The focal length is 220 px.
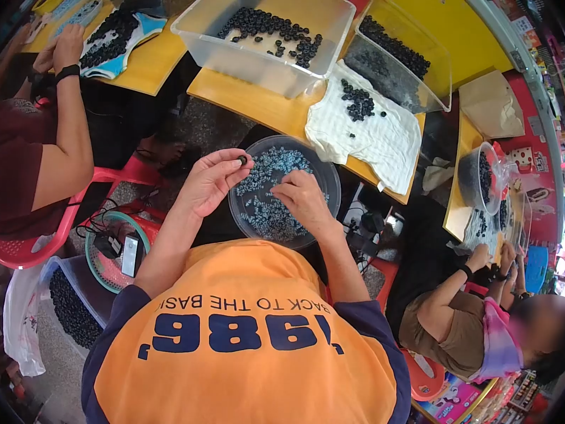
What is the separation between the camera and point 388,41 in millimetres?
473

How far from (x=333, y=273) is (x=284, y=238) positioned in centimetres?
13.2

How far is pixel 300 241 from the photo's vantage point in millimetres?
477

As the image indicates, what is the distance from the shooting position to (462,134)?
533 mm

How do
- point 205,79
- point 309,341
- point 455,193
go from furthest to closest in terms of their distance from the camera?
point 455,193 → point 205,79 → point 309,341

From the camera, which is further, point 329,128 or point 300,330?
point 329,128

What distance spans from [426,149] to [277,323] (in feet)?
4.644

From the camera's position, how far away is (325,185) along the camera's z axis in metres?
0.494

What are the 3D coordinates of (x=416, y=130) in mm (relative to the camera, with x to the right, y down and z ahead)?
(369, -224, 489)

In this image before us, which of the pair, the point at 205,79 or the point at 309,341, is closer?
the point at 309,341

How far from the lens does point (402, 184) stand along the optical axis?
50.0 cm

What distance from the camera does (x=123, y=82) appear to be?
1.005 feet

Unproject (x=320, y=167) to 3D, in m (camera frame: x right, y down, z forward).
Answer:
(0.085, -0.100, 0.483)

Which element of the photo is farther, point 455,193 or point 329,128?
point 455,193

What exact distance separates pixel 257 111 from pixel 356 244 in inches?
24.47

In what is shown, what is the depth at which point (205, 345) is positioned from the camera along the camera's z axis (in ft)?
0.584

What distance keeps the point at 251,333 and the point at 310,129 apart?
0.392 metres

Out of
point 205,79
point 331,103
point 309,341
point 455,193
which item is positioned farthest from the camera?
point 455,193

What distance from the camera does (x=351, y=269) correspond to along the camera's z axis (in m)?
0.400

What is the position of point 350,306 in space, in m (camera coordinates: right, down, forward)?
(0.125, 0.174, 0.360)

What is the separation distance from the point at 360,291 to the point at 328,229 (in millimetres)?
150

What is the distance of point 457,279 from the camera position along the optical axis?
49.0 centimetres

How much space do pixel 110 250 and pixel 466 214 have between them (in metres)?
1.142
